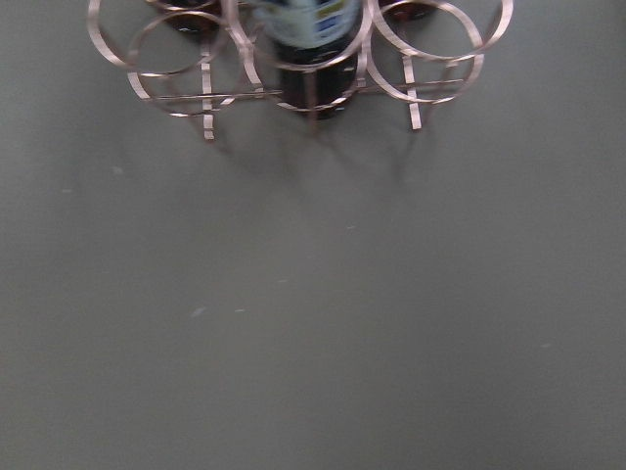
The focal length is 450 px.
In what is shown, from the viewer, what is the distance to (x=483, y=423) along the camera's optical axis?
0.348 metres

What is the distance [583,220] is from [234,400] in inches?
12.37

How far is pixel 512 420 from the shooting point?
1.140 feet

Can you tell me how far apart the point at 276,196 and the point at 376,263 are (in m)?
0.100

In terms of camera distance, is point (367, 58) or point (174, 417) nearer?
point (174, 417)

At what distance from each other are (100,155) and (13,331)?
161 millimetres

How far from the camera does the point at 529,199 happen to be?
0.372 m

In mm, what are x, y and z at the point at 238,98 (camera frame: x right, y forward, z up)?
(-65, 395, 121)

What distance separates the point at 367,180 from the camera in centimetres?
37.9

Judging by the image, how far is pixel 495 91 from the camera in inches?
15.28

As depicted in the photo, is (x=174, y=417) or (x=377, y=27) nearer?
(x=174, y=417)

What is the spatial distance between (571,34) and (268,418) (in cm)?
41.2

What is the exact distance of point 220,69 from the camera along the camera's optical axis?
0.399 metres

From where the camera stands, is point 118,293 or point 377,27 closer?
point 118,293

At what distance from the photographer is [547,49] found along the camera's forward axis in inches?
15.44

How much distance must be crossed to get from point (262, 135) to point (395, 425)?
0.258m

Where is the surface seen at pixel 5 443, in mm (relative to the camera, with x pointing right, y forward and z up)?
(-244, 358, -163)

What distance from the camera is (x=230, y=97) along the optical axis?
0.391m

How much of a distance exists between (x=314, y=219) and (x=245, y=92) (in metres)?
0.127

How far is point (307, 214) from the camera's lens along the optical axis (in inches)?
14.84

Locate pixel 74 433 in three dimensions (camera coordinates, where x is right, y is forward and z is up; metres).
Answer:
(-0.188, 0.357, -0.154)
